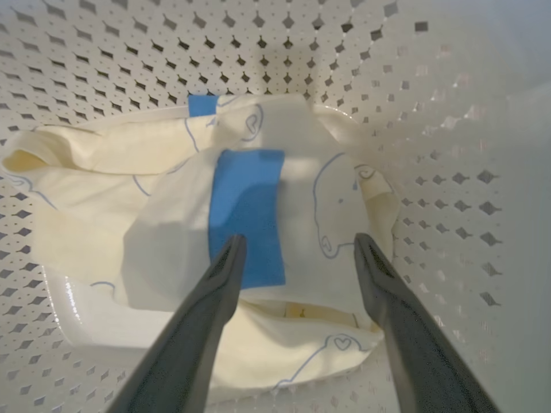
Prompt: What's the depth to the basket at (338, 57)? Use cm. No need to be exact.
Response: 12 cm

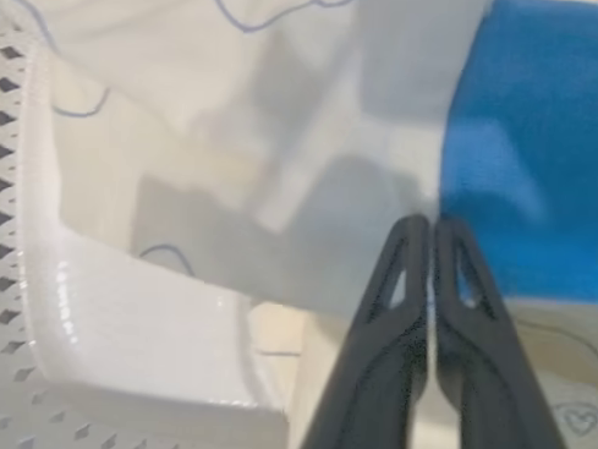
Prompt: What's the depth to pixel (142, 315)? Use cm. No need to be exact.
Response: 27 cm

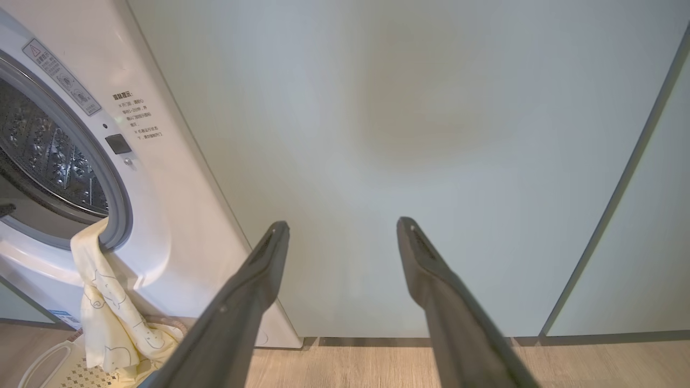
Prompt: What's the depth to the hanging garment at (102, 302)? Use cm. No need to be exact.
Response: 43 cm

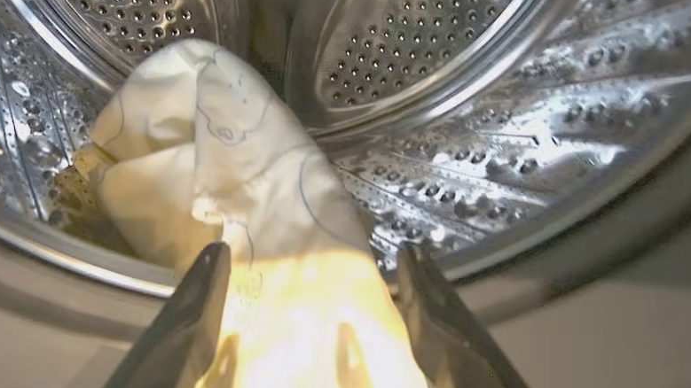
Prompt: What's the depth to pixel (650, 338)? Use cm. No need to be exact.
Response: 13 cm

